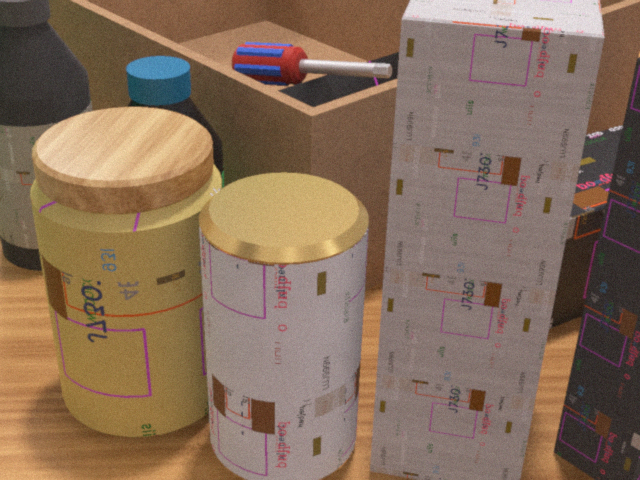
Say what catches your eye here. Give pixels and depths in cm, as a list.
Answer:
- jar [126,265]: 36.5 cm

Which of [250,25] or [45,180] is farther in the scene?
[250,25]

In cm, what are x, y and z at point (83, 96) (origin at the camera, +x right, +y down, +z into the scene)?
(-12.8, -7.8, 50.2)

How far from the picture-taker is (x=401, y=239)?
1.121 ft

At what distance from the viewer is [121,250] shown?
36.2 centimetres

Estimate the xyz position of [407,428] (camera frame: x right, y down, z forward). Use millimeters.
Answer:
(37, 79, 388)

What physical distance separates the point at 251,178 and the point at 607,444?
187 millimetres

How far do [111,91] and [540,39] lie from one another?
0.350m

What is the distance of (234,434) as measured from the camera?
0.385 m

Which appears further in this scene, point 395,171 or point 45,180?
point 45,180

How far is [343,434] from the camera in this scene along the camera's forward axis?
393 millimetres

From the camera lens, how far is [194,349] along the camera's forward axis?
0.402m

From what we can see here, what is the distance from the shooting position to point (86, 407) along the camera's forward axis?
1.351 ft

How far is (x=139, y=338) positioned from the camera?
15.16 inches

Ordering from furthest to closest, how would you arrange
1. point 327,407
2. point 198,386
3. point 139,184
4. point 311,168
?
point 311,168, point 198,386, point 327,407, point 139,184

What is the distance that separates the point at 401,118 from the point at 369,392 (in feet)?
0.583

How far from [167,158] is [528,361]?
162 mm

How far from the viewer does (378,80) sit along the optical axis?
26.30 inches
